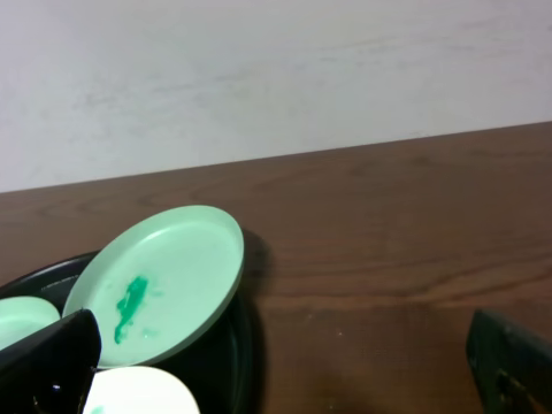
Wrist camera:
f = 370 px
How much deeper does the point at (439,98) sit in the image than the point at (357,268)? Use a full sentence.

With the point at (357,268) set to zero depth, the point at (439,98) sits at 18.3 centimeters.

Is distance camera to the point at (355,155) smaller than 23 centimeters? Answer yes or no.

no

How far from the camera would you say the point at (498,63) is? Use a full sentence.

The distance between the lens and the point at (498,63) is 49.4 centimeters.

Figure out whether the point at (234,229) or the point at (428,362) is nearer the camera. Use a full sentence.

Comparing the point at (428,362) with the point at (234,229), the nearer to the camera is the point at (428,362).

